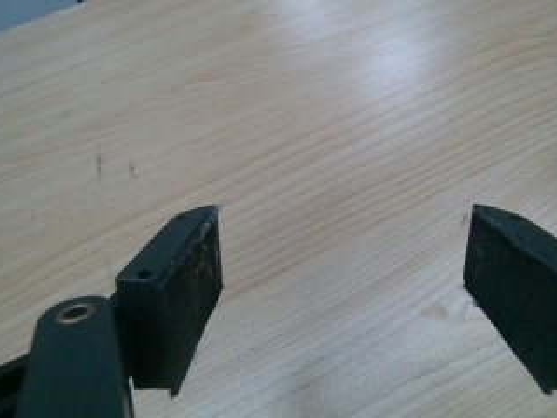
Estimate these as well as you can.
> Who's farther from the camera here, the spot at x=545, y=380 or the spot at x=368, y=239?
The spot at x=368, y=239
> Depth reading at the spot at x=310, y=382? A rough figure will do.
15 cm
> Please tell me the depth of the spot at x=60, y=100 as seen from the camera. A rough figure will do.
31 cm
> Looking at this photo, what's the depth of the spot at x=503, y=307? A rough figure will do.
8 cm
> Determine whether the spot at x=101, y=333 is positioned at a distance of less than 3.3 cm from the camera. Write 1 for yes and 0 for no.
0
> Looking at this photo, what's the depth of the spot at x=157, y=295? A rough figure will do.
7 cm
